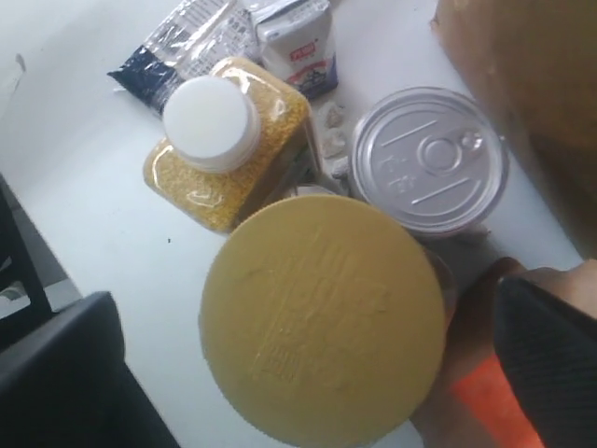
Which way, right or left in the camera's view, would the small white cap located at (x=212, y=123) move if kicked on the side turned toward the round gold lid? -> left
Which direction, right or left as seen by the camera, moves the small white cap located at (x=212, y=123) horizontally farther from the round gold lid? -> left
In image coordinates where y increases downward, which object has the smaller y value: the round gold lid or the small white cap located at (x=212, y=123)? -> the small white cap
